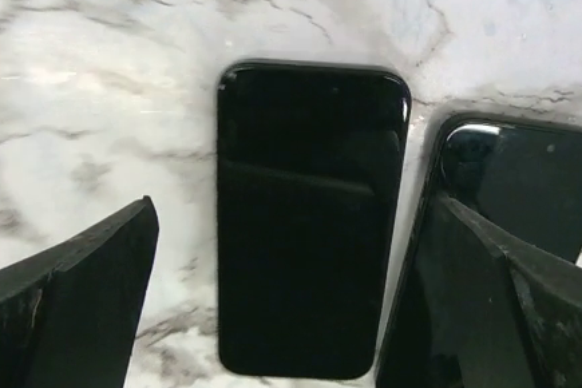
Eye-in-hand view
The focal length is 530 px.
**Question:** Tell me the distance from the camera to the black phone at (309,134).
A) 11 centimeters B) 20 centimeters C) 6 centimeters
**Answer:** B

**Question:** I'm about to grab the black phone at (309,134). How wide is it?
A) 7 centimeters B) 13 centimeters
**Answer:** A

